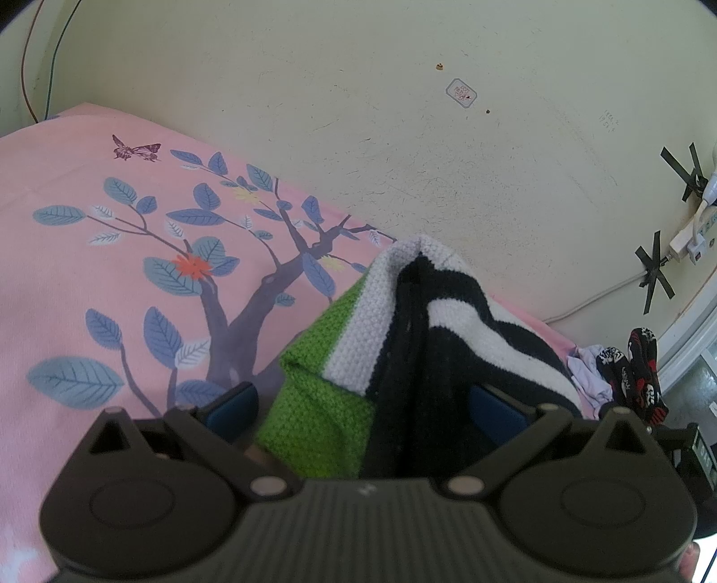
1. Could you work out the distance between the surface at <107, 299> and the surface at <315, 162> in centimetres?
29.8 centimeters
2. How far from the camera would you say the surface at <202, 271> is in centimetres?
19.9 centimeters
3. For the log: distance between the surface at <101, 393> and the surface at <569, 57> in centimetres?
54.1 centimeters
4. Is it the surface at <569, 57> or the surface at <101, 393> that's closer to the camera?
The surface at <101, 393>
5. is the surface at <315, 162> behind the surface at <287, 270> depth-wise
Yes
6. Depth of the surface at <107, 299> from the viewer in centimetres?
13.6 centimeters
